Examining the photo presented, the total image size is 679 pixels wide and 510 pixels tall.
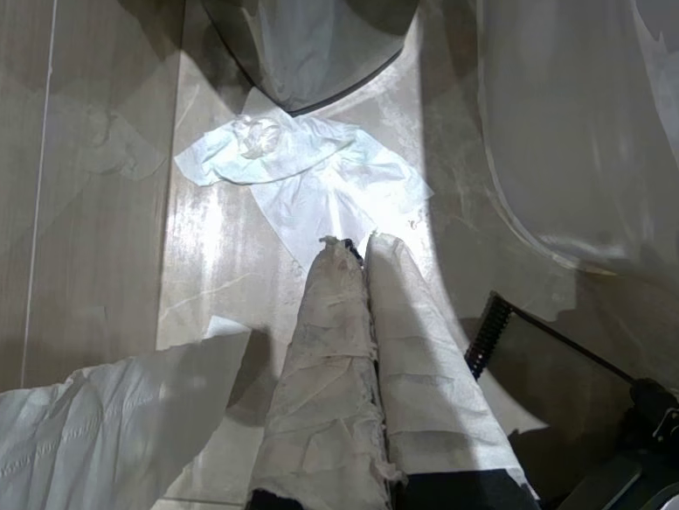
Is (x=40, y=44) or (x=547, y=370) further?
(x=547, y=370)

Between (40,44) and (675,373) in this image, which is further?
(675,373)

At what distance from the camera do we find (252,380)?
0.602m

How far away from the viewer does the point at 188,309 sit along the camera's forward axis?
0.607m

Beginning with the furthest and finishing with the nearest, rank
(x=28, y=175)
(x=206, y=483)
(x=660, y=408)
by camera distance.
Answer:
(x=206, y=483), (x=660, y=408), (x=28, y=175)

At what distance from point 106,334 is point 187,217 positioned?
18.8cm

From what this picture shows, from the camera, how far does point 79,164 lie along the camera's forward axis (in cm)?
39.8

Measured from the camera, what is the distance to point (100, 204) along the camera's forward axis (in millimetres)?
442

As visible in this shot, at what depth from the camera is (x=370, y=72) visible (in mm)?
613

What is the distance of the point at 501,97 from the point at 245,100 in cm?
26.8

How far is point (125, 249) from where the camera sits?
501 mm

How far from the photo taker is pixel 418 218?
627mm

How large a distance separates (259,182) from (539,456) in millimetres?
409

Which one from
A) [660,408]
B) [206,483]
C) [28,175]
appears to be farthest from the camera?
[206,483]

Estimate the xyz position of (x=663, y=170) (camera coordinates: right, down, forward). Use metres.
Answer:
(0.168, -0.044, 0.310)

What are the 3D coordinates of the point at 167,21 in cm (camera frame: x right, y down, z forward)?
(-17.6, -23.6, 58.2)

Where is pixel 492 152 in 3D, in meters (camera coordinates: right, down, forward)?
(0.163, -0.110, 0.633)

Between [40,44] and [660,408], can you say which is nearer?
[40,44]

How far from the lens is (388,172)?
24.76 inches

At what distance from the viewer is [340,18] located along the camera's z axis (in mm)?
454

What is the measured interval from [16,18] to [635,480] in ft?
1.580

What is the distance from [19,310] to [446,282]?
0.420 meters

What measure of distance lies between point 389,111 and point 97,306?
1.209ft
